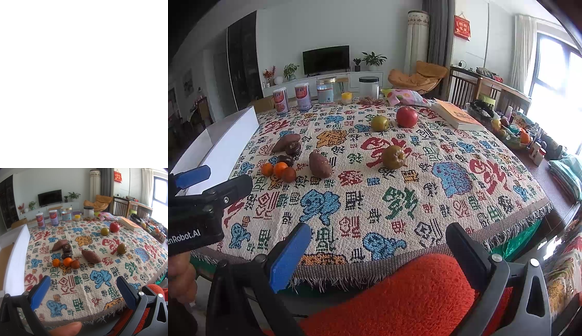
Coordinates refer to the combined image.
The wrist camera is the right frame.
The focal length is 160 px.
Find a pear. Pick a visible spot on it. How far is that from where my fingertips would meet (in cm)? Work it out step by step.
Where the fingertips would meet: pixel (378, 221), depth ≈ 12.9 cm
Pear: pixel (394, 157), depth ≈ 30.5 cm
Forward = object depth − fingertip depth = 30.5 − 12.9 = 17.6 cm
Right of the fingertips ≈ 3.1 cm
Down from the fingertips ≈ -7.6 cm
Straight-line distance = √(forward² + right² + down²) = √(17.6² + 3.1² + (-7.6)²) = 19.4 cm
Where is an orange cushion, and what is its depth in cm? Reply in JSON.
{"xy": [401, 295], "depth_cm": 13.2}
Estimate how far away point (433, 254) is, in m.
0.194
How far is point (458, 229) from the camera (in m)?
0.092
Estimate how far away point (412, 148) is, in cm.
38.9
